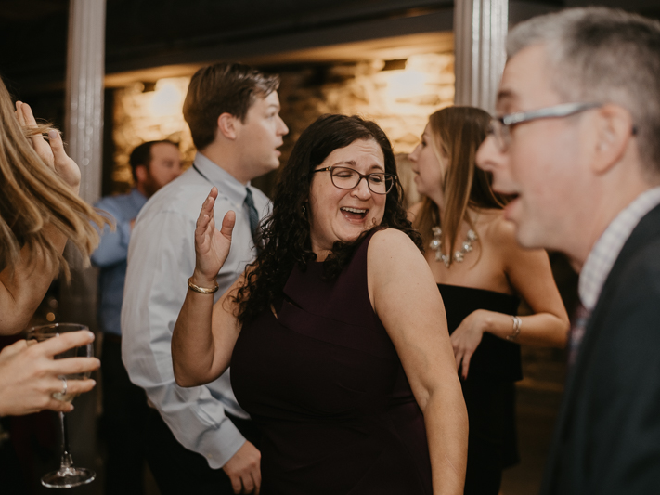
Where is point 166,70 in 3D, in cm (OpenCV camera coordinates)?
(-174, -189, 634)

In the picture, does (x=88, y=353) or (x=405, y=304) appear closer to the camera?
(x=88, y=353)

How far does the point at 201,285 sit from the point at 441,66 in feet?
13.8

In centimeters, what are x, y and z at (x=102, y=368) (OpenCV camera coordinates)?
(-127, 68, 333)

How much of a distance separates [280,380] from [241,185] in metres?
0.95

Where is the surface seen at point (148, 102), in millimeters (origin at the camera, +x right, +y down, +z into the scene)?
(-2101, -1681, 6910)

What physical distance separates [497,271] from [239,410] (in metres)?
0.98

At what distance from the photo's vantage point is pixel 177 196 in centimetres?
196

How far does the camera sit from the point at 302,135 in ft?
5.63

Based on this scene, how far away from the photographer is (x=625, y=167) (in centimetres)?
79

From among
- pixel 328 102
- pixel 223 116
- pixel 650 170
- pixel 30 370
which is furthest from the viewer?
pixel 328 102

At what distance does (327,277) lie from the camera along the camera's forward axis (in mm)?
1493

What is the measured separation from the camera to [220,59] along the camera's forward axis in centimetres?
578

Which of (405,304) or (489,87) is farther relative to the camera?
(489,87)

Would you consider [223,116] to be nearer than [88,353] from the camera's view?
No

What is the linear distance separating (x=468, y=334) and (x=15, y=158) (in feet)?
4.47

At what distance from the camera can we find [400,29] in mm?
4817

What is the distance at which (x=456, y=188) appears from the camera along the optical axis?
6.99 feet

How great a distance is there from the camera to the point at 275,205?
1760 mm

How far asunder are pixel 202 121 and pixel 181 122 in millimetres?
4743

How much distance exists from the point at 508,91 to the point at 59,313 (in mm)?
3271

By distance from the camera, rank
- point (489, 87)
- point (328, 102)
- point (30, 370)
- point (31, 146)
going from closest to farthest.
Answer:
point (30, 370), point (31, 146), point (489, 87), point (328, 102)

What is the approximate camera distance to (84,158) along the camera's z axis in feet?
11.3
